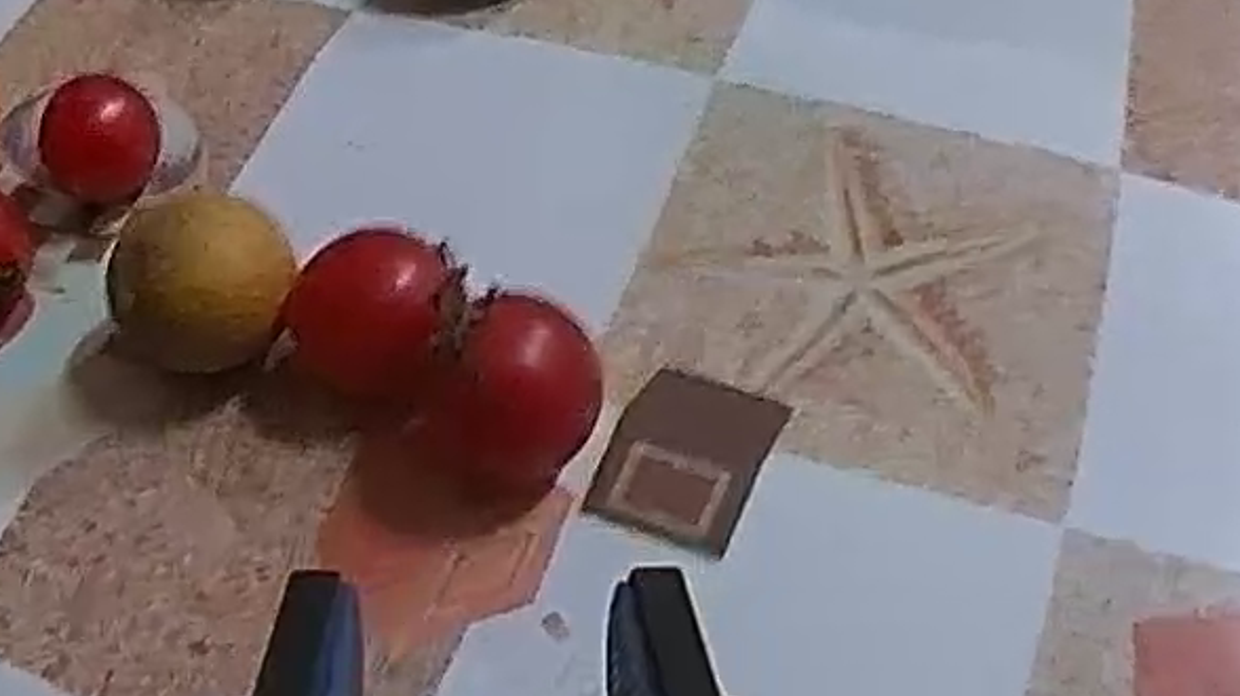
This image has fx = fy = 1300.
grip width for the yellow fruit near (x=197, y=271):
1.0 inches
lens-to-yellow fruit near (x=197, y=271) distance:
6.4 inches
